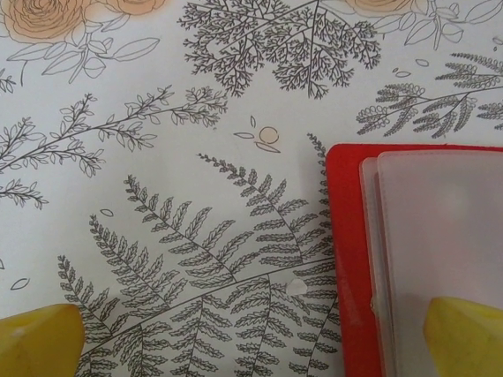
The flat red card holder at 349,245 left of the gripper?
No.
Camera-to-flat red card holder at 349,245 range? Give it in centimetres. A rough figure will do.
Roughly 11 centimetres.
